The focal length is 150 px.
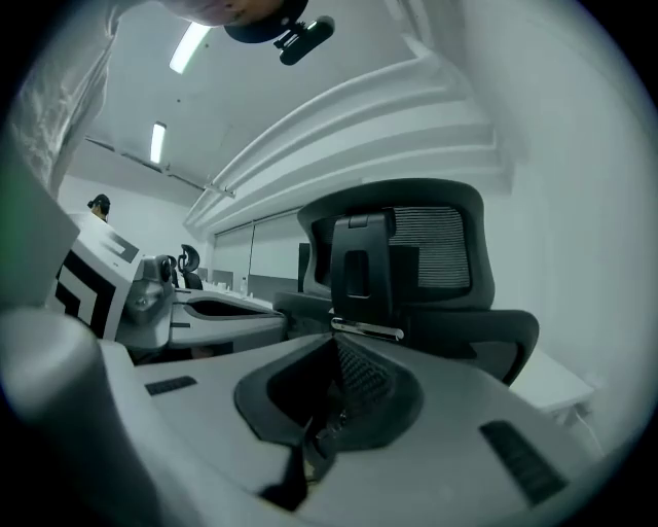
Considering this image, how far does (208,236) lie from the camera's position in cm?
217.5
